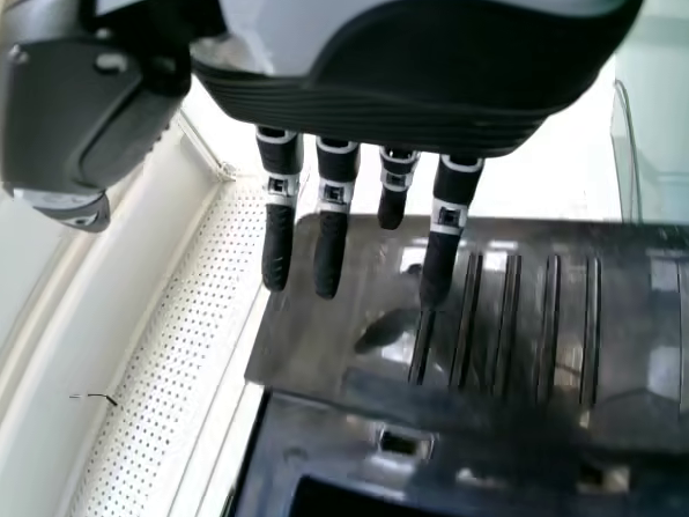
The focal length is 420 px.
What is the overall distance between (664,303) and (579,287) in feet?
0.127

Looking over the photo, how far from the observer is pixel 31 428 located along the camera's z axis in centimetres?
69.1

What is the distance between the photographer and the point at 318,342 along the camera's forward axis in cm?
20.3

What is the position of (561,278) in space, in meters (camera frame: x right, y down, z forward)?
(0.095, 0.010, 0.170)

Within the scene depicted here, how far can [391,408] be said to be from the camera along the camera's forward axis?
176mm

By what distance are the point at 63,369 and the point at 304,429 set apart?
0.797 m

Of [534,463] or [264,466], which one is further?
[264,466]

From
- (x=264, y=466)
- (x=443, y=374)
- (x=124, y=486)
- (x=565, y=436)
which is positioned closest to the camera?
(x=565, y=436)

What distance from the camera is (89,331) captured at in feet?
2.637

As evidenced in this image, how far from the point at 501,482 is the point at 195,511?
769 mm

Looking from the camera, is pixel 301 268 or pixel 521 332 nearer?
pixel 521 332

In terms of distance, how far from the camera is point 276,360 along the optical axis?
0.208m

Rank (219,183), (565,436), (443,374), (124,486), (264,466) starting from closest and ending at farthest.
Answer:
(565,436) → (443,374) → (264,466) → (124,486) → (219,183)

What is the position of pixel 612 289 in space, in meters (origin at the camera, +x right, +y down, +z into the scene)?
(0.114, 0.015, 0.158)

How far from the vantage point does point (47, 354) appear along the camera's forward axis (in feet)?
2.359

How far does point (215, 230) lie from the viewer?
3.265ft

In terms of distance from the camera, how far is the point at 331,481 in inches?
7.80

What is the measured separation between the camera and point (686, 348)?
0.132 metres

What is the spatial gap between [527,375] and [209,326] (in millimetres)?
813

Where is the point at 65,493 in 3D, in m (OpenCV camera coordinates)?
(-0.647, 0.553, 0.755)

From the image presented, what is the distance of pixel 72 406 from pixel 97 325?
19.3 cm

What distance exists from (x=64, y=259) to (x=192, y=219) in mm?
339

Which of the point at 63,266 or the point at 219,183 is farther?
the point at 219,183
